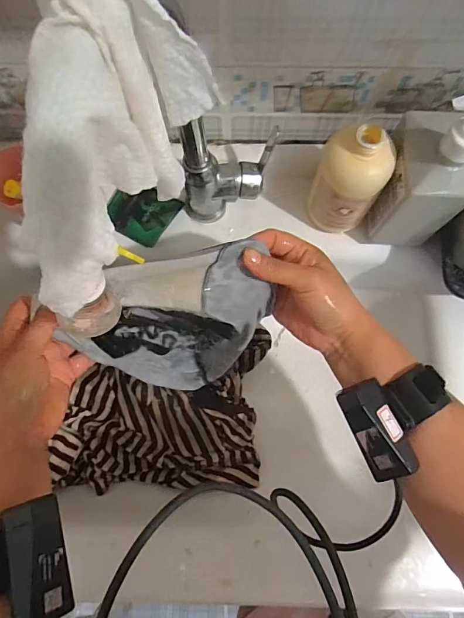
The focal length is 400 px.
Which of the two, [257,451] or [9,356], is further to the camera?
[257,451]

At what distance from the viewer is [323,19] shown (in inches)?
12.75

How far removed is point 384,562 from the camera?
41.1 cm

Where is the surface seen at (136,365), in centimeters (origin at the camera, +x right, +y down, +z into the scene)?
(-10.3, 6.1, 43.2)

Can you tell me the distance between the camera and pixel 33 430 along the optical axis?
29.8 centimetres

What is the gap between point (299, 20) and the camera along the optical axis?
323mm

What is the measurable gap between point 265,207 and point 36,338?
304 millimetres

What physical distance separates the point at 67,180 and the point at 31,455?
0.704 feet

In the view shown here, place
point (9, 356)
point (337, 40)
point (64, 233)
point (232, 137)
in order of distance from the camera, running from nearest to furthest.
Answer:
1. point (64, 233)
2. point (9, 356)
3. point (337, 40)
4. point (232, 137)

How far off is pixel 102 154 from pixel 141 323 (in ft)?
0.635

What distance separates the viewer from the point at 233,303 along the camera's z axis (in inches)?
13.91

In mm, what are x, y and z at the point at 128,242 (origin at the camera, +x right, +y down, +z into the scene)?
(-125, -80, 480)

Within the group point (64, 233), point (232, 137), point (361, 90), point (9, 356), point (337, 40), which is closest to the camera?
point (64, 233)

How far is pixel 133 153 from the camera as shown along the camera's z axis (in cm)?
20.4

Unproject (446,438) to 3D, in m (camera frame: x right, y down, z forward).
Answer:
(0.158, 0.095, 0.294)

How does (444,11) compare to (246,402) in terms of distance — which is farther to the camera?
(246,402)

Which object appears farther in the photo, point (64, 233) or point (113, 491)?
point (113, 491)

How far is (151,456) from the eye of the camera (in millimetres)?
505

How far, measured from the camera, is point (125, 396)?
1.653 feet

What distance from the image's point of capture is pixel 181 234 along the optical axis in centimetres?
48.7

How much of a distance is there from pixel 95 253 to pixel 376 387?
0.218m

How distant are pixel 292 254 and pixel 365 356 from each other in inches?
4.15
